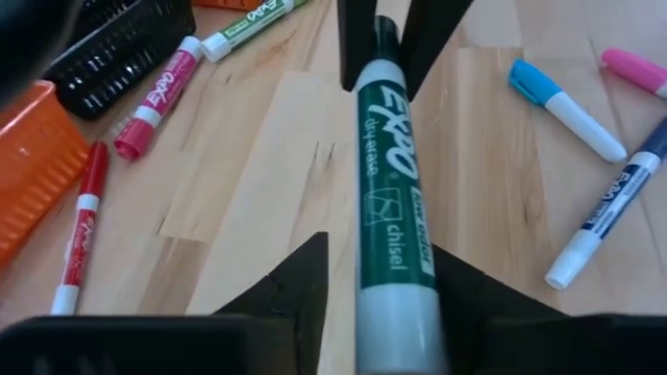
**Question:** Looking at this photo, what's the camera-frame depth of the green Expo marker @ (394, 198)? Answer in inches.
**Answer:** Somewhere near 3.0 inches.

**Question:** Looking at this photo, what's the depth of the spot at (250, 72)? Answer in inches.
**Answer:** Somewhere near 10.7 inches.

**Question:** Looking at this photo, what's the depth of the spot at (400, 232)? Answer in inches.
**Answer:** Somewhere near 2.9 inches.

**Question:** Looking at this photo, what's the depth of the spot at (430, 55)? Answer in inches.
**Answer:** Somewhere near 4.2 inches.

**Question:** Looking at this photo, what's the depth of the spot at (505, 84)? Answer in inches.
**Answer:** Somewhere near 8.8 inches.

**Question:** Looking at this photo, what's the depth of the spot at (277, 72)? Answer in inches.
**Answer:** Somewhere near 10.5 inches.

